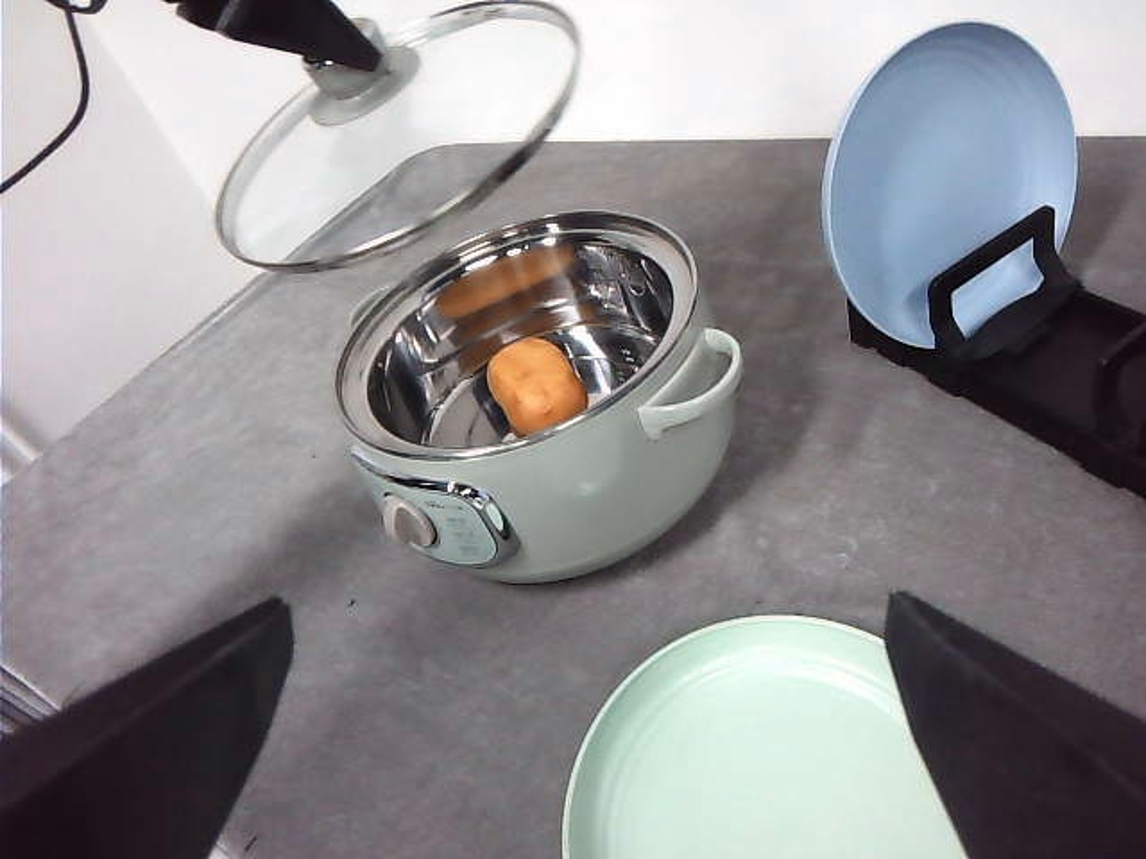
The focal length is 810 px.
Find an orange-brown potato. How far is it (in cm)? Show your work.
Pixel: (539, 392)
Edge pixels: (499, 402), (571, 366)
Size in pixels = sqrt((571 - 499)^2 + (402 - 366)^2) = 80 px
Physical size ≈ 5.4 cm
Depth = focal length * physical size / size in pixels = 810 * 5.4 / 80 = 54.7 cm
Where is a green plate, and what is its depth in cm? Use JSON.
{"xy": [754, 741], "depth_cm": 40.6}
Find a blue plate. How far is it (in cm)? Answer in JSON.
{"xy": [953, 144], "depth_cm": 53.7}
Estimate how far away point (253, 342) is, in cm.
86.5
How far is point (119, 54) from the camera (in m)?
1.347
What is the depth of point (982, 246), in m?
0.554
